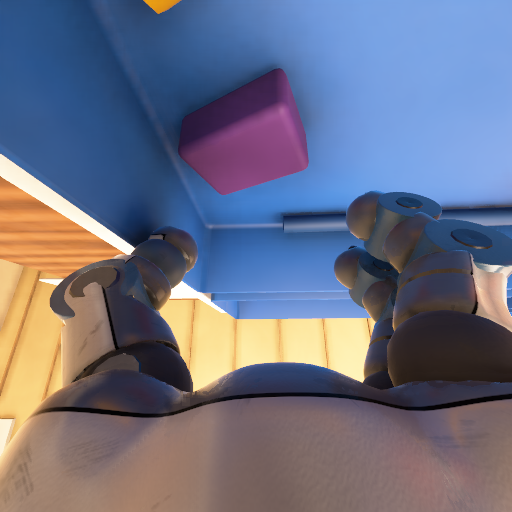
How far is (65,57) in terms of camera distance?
2.60 inches

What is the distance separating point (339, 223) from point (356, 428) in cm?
18.9

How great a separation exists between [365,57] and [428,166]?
0.10 metres

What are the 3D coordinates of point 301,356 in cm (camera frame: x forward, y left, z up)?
(103.8, -20.9, -46.1)

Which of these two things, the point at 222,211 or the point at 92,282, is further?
the point at 222,211

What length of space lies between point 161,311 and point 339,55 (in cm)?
120.3

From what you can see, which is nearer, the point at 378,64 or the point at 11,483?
the point at 11,483

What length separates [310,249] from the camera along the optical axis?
0.22 meters

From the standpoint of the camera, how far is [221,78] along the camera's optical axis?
0.10 metres

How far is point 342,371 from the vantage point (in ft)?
3.32

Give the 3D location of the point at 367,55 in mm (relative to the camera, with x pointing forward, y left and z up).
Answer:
(93, -46, 82)

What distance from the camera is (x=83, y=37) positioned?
0.07 m

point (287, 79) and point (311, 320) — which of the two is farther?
point (311, 320)

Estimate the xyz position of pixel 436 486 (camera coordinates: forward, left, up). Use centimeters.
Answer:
(2.5, -2.0, -2.6)

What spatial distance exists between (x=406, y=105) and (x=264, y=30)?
0.08 m

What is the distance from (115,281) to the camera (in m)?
0.07

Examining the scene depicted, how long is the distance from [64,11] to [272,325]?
1108 mm

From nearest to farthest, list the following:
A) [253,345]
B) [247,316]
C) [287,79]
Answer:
[287,79] → [247,316] → [253,345]

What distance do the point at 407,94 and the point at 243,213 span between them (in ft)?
0.45

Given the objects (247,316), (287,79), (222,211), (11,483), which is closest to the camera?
(11,483)

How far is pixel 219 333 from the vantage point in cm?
108.2

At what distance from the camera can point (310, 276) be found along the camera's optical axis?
0.21 meters

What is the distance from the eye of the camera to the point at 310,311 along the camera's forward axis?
498mm
